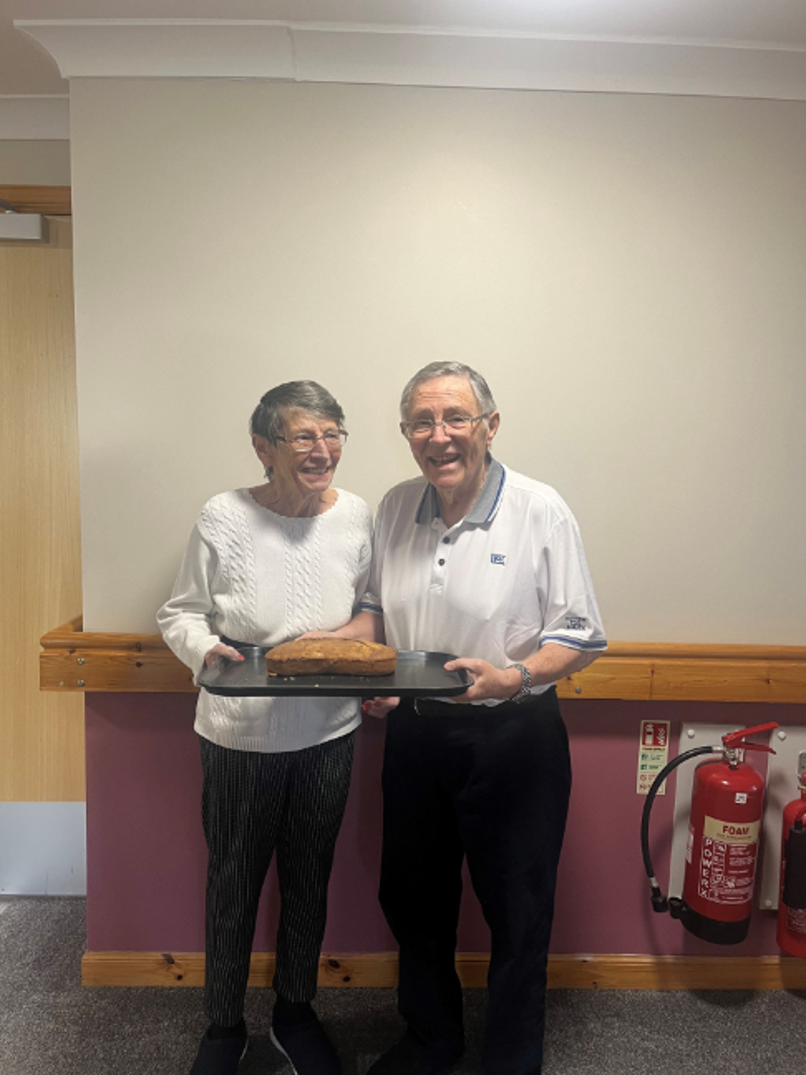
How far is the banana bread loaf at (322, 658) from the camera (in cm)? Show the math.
Edge pixels: (265, 657), (397, 656)
Physical size ≈ 27.9 cm
Apparent size = √((397 - 265)² + (657 - 656)²) = 132 px
Focal length ≈ 740 px
Distance = focal length × physical size / apparent size = 740 × 27.9 / 132 = 156.4 cm
